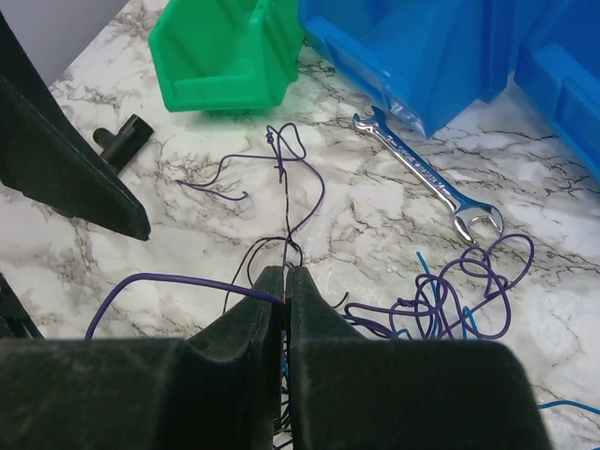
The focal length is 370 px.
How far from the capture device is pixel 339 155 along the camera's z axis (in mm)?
303

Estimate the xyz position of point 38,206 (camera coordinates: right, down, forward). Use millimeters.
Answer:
(-305, -23, 421)

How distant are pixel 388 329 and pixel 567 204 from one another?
0.446 ft

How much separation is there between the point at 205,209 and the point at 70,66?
1.335 feet

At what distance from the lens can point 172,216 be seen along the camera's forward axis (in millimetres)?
339

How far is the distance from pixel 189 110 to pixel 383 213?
0.216 m

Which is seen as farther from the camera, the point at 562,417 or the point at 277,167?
the point at 277,167

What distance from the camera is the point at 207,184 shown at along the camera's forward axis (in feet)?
1.119

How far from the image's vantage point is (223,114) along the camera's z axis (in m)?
0.375

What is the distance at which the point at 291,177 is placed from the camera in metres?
0.311

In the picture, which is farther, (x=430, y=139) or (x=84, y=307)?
(x=84, y=307)

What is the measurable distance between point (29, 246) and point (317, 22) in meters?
0.374

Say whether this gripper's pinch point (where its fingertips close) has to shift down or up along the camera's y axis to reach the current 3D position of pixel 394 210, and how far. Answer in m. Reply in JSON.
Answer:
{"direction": "up", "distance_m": 0.032}

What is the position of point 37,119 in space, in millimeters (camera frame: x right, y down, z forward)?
(-82, -33, 113)

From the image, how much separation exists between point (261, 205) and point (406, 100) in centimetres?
14.0

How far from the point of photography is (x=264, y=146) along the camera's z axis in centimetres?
33.7

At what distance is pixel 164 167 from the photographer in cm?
37.2

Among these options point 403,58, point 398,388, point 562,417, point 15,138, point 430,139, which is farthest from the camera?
point 403,58

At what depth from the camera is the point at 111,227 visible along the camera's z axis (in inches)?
4.82

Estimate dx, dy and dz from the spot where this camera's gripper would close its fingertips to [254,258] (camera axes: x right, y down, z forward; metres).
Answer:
(-0.032, 0.005, 0.140)

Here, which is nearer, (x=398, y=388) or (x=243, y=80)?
(x=398, y=388)

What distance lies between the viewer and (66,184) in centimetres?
11.5

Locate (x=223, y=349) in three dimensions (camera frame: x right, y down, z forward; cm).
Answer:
(-1.5, 2.3, 6.9)

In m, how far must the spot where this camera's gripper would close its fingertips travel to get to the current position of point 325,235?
0.130

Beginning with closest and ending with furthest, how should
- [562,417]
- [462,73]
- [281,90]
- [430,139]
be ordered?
1. [562,417]
2. [462,73]
3. [430,139]
4. [281,90]

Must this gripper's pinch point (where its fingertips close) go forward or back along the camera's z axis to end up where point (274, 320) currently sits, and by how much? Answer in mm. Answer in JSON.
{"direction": "back", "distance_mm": 58}

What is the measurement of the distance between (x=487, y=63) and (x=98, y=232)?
1.202 ft
